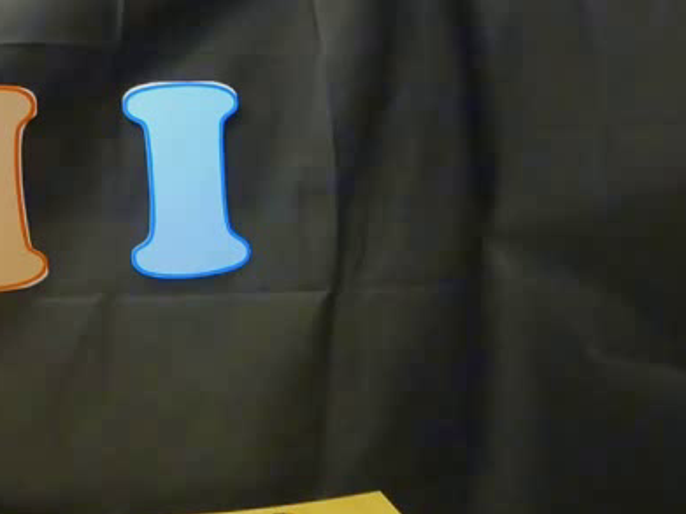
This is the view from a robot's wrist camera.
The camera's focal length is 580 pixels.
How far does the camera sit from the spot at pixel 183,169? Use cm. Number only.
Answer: 71.2
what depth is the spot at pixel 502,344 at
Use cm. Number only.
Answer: 89.2
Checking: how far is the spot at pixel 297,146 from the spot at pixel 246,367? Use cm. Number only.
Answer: 34.3
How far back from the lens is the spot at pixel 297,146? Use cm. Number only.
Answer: 77.9
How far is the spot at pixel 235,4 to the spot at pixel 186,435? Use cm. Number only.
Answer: 68.3
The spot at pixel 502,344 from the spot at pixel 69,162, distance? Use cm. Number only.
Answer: 69.7
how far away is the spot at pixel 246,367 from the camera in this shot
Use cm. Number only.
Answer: 75.3
